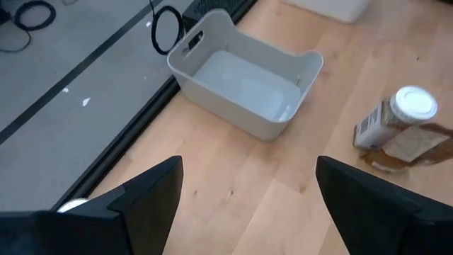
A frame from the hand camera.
Prompt: Hey, if someone wanted to slide the brown packet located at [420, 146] so it lines up with the gripper, would they push it right or left in the photo?
Response: left

Prompt: What's the sideways direction that gets the gripper in line with the white-capped jar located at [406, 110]?
Response: right

